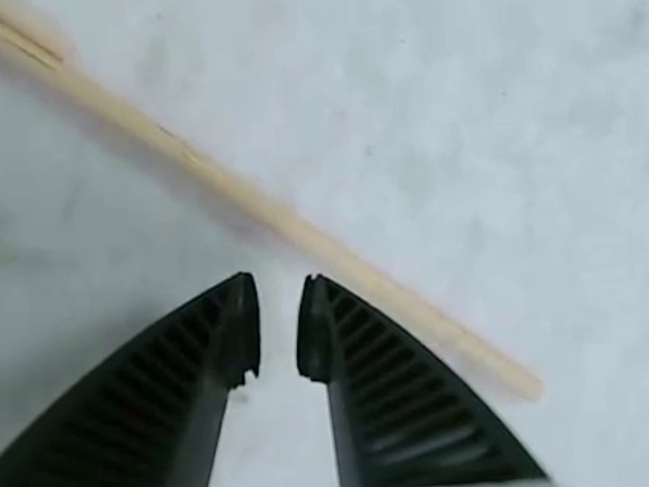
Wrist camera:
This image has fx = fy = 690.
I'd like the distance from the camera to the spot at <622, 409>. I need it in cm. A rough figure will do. 20 cm
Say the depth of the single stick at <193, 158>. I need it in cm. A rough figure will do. 16 cm
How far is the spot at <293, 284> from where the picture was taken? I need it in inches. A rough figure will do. 6 in
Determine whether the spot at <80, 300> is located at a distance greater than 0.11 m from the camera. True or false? True
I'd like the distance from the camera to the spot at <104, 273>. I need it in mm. 153 mm
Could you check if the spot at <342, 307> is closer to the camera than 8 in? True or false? True
